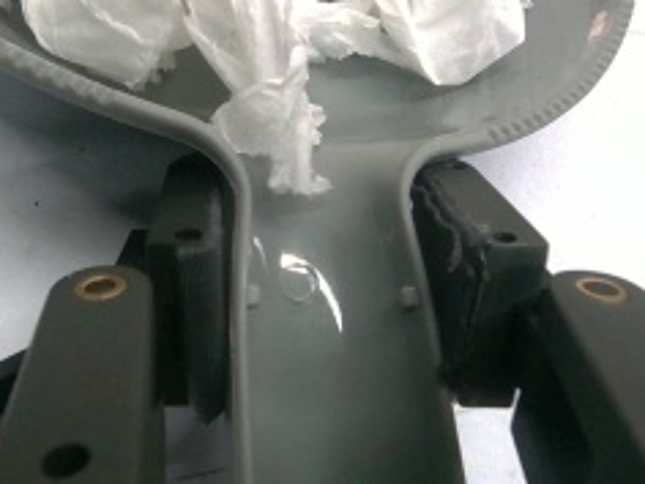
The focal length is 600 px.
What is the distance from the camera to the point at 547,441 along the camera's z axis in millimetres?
75

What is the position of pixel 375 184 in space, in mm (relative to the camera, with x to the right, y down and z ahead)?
(8, -9, 98)

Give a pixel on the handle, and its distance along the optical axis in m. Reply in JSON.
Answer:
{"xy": [334, 378], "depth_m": 0.082}

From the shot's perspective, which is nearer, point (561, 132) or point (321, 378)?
point (321, 378)

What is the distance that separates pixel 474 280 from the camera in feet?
0.26

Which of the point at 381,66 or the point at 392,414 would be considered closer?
the point at 392,414

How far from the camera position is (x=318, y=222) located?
9.4 centimetres

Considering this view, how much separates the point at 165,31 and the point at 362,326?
0.06m

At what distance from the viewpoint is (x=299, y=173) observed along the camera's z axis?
0.310 ft

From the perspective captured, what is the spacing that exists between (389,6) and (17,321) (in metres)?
0.09

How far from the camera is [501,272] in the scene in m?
0.08

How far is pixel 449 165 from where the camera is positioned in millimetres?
102

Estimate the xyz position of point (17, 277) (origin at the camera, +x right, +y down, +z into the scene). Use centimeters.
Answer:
(-5.2, 0.6, 9.8)

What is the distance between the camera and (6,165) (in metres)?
0.10

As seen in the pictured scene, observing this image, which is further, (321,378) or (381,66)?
(381,66)

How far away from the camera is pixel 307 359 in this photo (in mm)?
83

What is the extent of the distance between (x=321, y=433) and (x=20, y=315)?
5.5 centimetres

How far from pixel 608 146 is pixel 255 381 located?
0.407 feet
